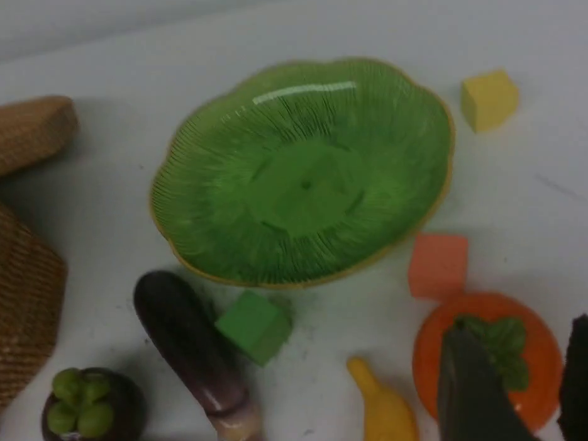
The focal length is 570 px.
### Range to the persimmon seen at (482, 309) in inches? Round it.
13 inches

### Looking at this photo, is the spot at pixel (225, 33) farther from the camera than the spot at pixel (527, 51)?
Yes

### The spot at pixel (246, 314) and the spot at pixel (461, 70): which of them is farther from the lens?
The spot at pixel (461, 70)

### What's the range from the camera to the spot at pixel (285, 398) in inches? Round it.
15 inches

